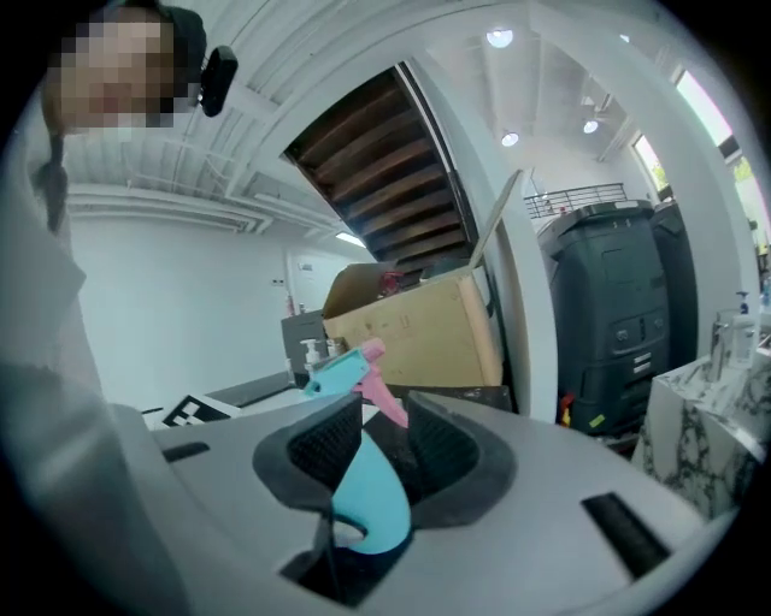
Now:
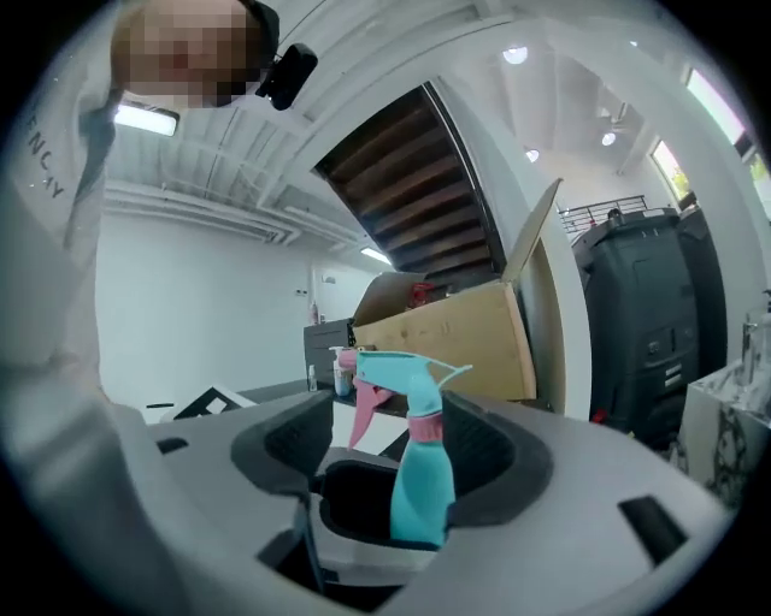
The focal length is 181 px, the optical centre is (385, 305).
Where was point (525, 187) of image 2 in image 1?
[492, 175]
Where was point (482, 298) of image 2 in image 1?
[438, 292]
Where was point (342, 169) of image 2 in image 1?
[312, 153]
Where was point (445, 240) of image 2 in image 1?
[419, 223]
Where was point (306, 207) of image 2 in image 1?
[277, 194]
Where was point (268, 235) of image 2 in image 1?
[239, 225]
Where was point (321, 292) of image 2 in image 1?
[297, 281]
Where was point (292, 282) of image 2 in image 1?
[267, 271]
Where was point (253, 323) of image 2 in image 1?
[230, 317]
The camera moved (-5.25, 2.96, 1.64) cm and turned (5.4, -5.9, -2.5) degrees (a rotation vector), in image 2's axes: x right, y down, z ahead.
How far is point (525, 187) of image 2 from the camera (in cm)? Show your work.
Match in image 1: (492, 175)
Lens distortion: too large to triangulate
Depth ≈ 50.0 cm
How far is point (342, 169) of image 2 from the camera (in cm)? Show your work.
Match in image 1: (312, 153)
Lens distortion: too large to triangulate
Depth ≈ 154.8 cm
